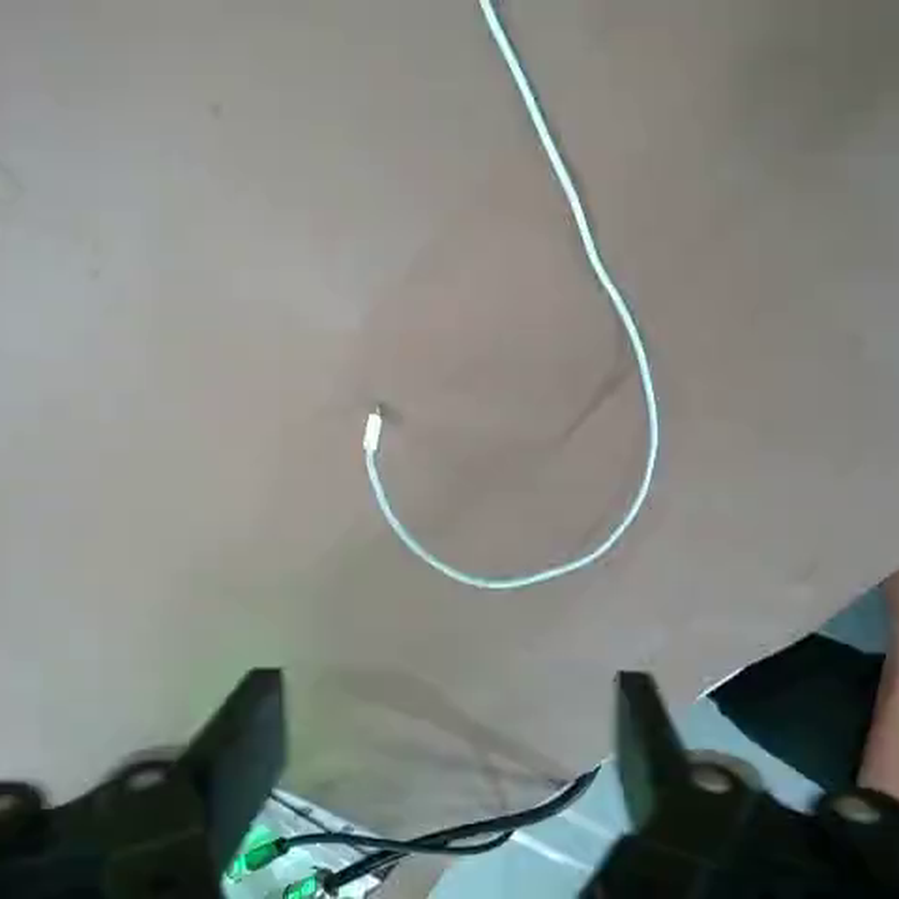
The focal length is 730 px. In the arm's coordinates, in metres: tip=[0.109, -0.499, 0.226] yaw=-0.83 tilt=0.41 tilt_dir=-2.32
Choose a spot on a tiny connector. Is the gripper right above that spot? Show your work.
Tiny connector: pixel (373, 422)
Going straight down, the gripper lands at: (464, 321)
Error right in the image ~ -0.051 m
Error up in the image ~ -0.055 m
Image right, in the arm's axes = (cos(yaw), sin(yaw)) = (cos(-0.83), sin(-0.83)) = (0.675, -0.738)
Image up, in the arm's axes = (-sin(yaw), cos(yaw)) = (0.738, 0.675)
Move = error right * image right + error up * image up = -0.051 * (0.675, -0.738) + (-0.055) * (0.738, 0.675) = (-0.075, 0.001) m
Goal = tip + move = (0.109, -0.499) + (-0.075, 0.001) = (0.034, -0.498) m
Distance to move = sqrt((-0.075)**2 + 0.001**2) = 0.075 m
Lined up (within 0.02 m)? 0.075 >= 0.02, so no
